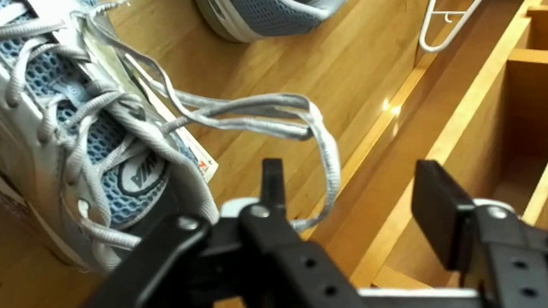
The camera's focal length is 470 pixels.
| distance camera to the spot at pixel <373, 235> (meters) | 0.555 |
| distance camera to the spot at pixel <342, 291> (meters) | 0.088 |
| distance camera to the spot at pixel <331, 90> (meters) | 0.536 |
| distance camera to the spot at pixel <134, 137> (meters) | 0.205 |
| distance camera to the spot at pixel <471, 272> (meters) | 0.115 |
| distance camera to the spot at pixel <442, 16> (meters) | 0.668 |
